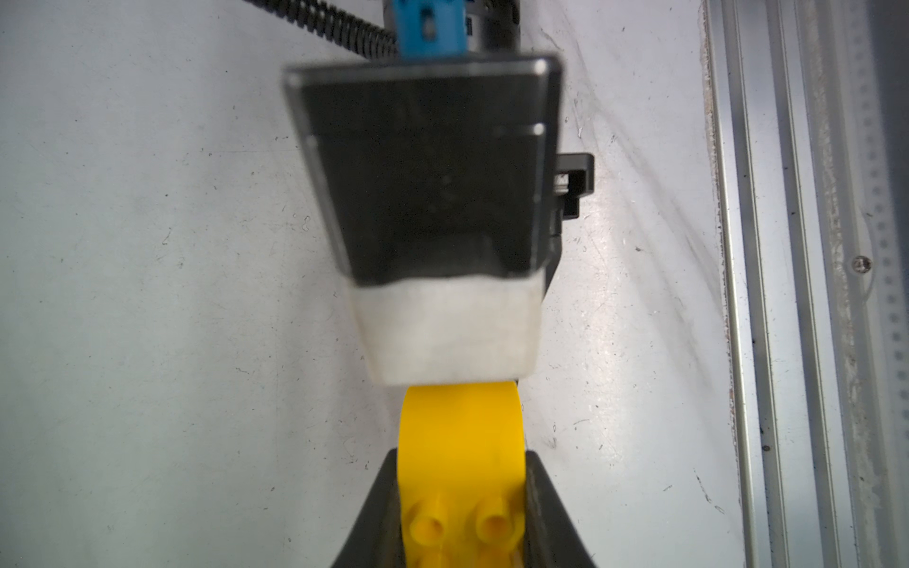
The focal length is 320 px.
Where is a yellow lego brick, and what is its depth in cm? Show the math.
Position in the image: (462, 474)
Endpoints: (398, 479), (525, 474)
Size in pixels = √((525 - 398)² + (479 - 474)²) = 127 px
Real size ≈ 3.2 cm
Depth = focal length × real size / size in pixels = 320 × 3.2 / 127 = 8.1 cm
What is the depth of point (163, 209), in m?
0.190
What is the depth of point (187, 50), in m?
0.198
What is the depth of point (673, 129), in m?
0.201
